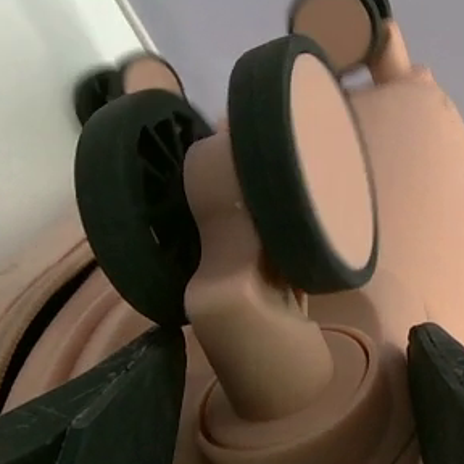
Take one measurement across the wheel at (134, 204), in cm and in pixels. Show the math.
Physical span ≈ 2.3 cm
Edges: (78, 199), (188, 209)
Span in pixels = √((188 - 78)² + (209 - 199)²) = 110 px
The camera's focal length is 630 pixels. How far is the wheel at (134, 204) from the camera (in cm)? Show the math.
Distance from the camera = focal length × physical span / span in pixels = 630 × 2.3 / 110 = 13.2 cm
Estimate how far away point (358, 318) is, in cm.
16.8
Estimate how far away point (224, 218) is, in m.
0.139
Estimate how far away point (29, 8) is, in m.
0.384
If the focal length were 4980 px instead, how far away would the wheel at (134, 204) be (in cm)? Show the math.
Distance from the camera = focal length × physical span / span in pixels = 4980 × 2.3 / 110 = 104.1 cm
